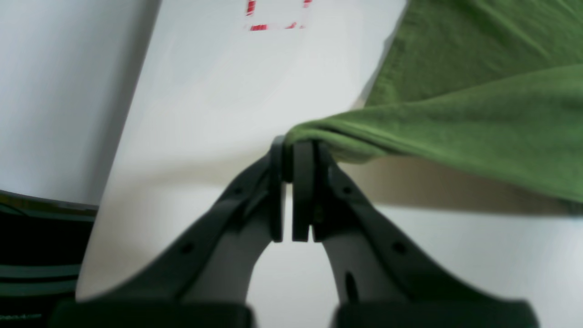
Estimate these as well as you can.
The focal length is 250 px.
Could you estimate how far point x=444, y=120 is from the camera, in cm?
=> 19.5
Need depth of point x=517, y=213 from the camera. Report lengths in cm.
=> 18.9
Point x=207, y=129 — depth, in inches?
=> 11.0
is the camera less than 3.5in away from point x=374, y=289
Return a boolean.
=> true
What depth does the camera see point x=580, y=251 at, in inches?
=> 6.9
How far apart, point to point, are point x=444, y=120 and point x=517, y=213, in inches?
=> 3.5
